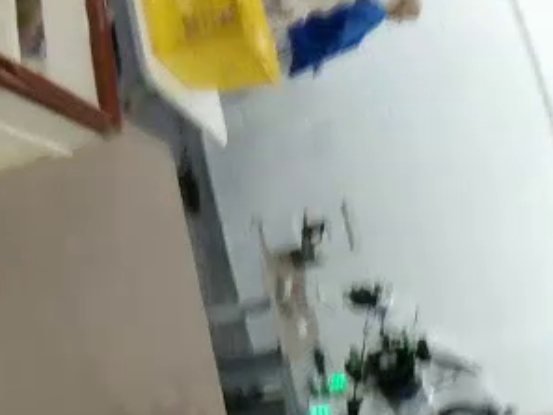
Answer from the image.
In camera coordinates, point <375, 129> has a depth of 4.6 meters.
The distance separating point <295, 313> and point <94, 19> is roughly 2.6 meters.
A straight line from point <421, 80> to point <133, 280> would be 4.0 meters long.
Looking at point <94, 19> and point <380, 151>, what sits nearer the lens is point <94, 19>.
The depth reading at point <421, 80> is 4.5 meters.
